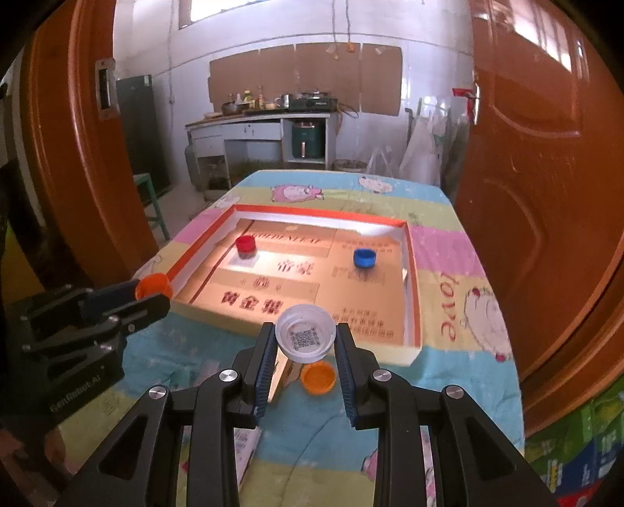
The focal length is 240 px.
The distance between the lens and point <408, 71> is 1.35 m.
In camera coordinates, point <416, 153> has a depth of 1.24 m.
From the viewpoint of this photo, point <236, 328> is 0.23 m away.
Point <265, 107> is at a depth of 1.77 m.
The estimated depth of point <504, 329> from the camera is 0.22 m.
